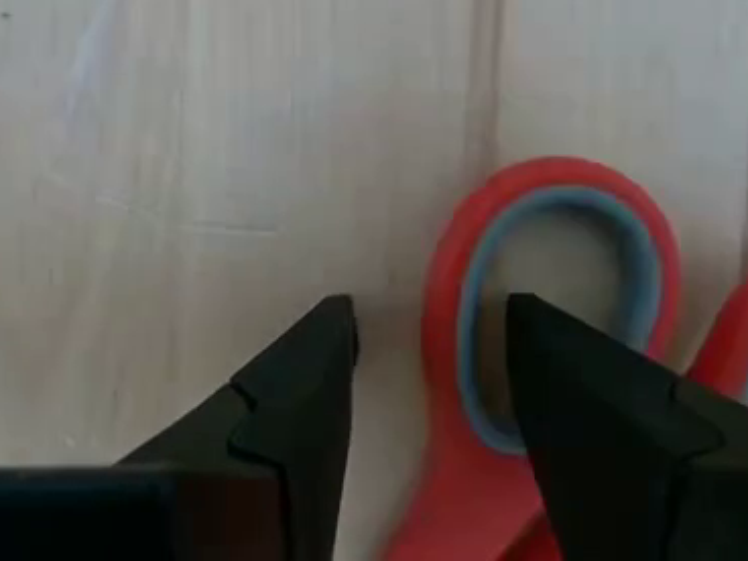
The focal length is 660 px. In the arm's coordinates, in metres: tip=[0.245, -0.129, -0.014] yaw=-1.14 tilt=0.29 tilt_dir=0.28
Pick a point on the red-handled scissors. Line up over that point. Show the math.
Red-handled scissors: pixel (474, 519)
Spot straight below the gripper: (421, 316)
Error right in the image ≈ 0.009 m
Error up in the image ≈ -0.035 m
Image right, in the arm's axes = (cos(yaw), sin(yaw)) = (cos(-1.14), sin(-1.14)) = (0.418, -0.909)
Image up, in the arm's axes = (-sin(yaw), cos(yaw)) = (0.909, 0.418)
Move = error right × image right + error up × image up = 0.009 × (0.418, -0.909) + (-0.035) × (0.909, 0.418) = (-0.028, -0.023) m
New position = tip + move = (0.245, -0.129) + (-0.028, -0.023) = (0.217, -0.152) m
Length of the move = √((-0.028)² + (-0.023)²) = 0.036 m
Lined up before the move (within 0.02 m)? 0.036 ≥ 0.02, so no
